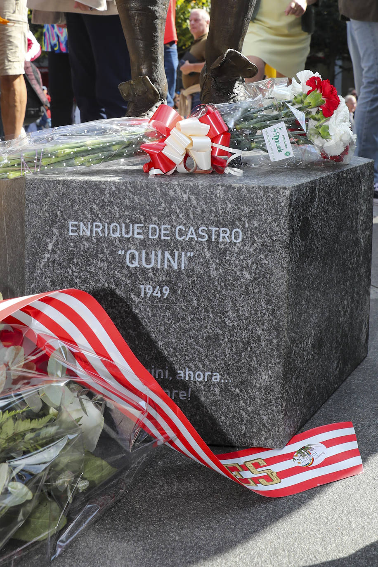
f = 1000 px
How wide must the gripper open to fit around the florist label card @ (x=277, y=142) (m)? 0.04 m
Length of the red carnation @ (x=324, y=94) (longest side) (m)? 0.08 m
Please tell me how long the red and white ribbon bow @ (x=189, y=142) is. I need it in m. 0.18 m
